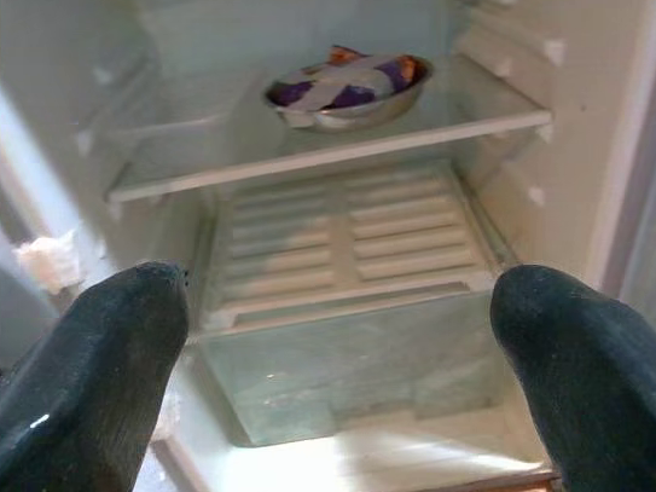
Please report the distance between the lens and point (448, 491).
593 mm.

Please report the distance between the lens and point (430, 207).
597 mm.

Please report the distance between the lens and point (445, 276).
500 mm.

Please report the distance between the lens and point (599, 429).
70 mm.

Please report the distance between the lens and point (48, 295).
358 mm.

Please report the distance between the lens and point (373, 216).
599 mm.

